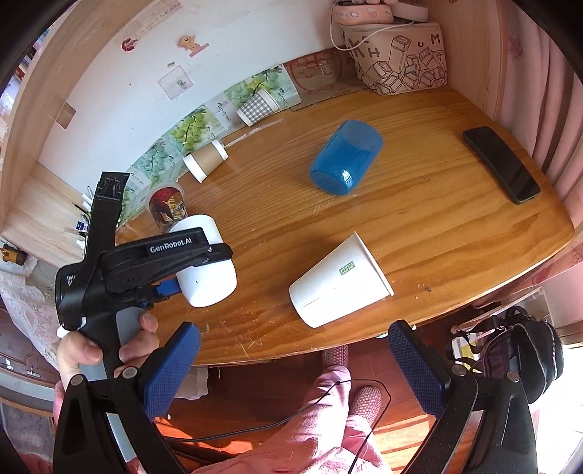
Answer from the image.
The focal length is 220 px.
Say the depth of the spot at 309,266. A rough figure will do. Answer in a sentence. That's 27 centimetres.
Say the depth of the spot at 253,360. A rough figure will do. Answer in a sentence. That's 26 centimetres.
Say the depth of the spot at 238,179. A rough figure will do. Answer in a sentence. That's 39 centimetres.
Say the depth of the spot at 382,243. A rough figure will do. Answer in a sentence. That's 25 centimetres.
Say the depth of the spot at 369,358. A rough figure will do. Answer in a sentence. That's 83 centimetres.
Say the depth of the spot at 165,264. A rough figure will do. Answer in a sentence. That's 14 centimetres.
